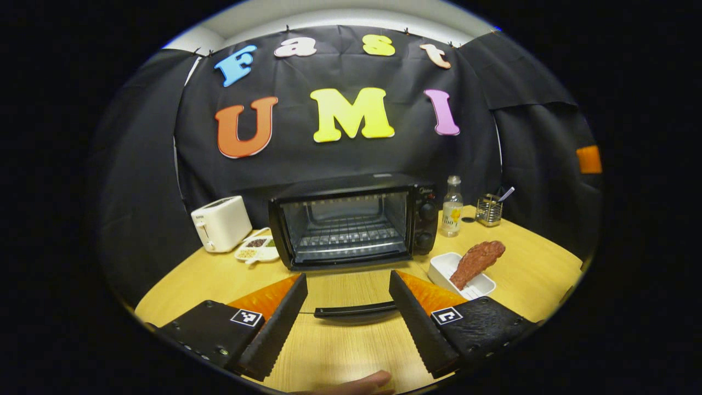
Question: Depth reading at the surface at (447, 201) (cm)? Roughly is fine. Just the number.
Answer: 40

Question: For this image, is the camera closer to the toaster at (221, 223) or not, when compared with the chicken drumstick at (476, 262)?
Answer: no

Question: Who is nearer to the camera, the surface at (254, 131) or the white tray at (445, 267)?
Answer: white tray at (445, 267)

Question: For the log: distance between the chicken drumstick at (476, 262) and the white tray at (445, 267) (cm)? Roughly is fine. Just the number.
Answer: 8

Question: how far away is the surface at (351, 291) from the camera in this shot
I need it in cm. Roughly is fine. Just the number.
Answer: 28

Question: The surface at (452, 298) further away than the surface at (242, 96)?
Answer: no

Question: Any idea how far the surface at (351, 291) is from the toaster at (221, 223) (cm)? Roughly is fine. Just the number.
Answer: 40

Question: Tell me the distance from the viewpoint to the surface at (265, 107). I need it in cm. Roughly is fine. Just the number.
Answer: 56

